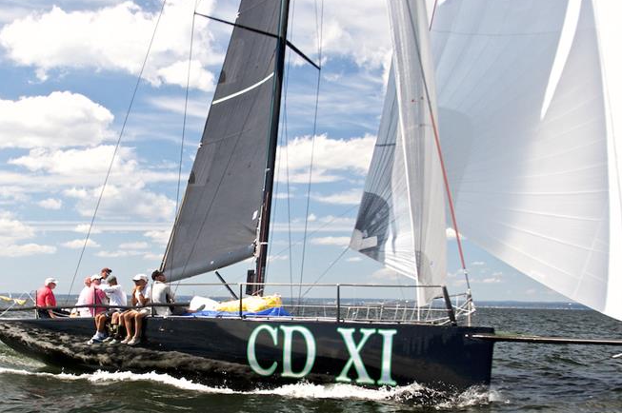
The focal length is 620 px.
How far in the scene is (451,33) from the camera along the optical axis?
33.7 feet

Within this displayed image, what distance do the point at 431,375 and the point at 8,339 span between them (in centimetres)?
793

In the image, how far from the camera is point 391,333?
8.50m

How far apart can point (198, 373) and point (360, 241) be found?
332cm

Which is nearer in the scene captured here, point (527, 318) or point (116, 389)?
point (116, 389)

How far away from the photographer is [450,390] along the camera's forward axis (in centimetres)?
846

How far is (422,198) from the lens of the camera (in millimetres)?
9255

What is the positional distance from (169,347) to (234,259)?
2450 millimetres

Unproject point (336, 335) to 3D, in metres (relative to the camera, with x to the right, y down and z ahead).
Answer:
(0.36, 1.82, 8.71)

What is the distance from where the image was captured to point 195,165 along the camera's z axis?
41.9 feet

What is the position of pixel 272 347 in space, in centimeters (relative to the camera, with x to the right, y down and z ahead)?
(-55, 206, 903)

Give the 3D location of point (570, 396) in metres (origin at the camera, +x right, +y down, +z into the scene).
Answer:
(4.24, 3.11, 10.07)

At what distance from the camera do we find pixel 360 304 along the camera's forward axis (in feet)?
32.3

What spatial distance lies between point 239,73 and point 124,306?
5.38m

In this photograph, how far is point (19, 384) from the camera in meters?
10.4

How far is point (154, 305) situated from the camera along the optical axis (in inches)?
384

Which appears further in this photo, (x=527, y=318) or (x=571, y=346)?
(x=527, y=318)

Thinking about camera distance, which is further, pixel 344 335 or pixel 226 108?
pixel 226 108

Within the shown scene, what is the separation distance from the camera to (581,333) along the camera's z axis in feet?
93.4

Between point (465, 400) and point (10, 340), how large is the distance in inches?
326

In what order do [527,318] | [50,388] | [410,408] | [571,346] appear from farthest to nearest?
[527,318]
[571,346]
[50,388]
[410,408]

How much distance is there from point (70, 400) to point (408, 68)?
703 cm

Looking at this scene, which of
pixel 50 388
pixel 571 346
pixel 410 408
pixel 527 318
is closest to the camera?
pixel 410 408
